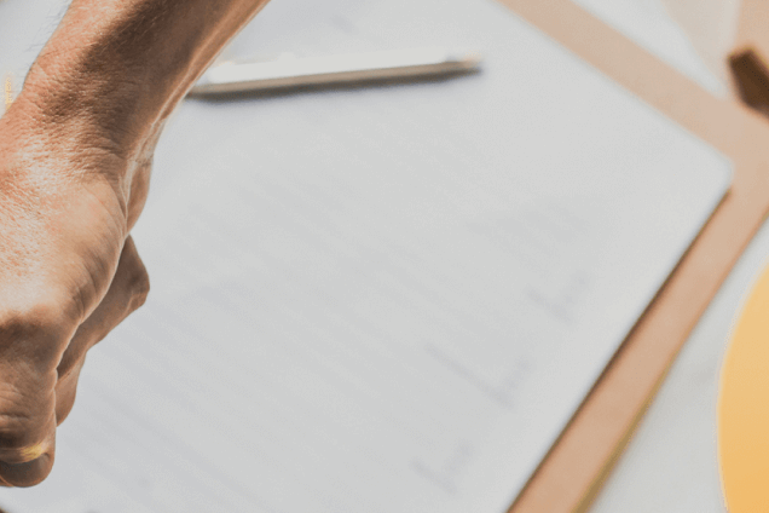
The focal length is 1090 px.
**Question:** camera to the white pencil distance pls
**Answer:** ~45.8 cm

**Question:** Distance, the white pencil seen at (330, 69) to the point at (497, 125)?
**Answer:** ~7.4 cm

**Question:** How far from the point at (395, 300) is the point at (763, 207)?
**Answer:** ~15.9 cm

